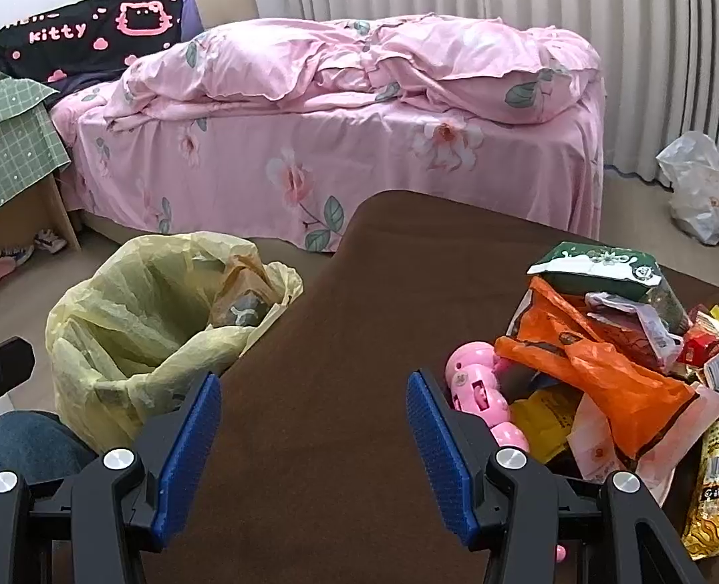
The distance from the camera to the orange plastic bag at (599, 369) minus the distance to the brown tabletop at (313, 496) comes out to -48 millimeters.
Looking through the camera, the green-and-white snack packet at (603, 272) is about 192 millimeters away.
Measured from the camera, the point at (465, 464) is 78 millimeters away.
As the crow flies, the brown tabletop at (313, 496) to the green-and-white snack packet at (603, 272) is 194 millimeters.
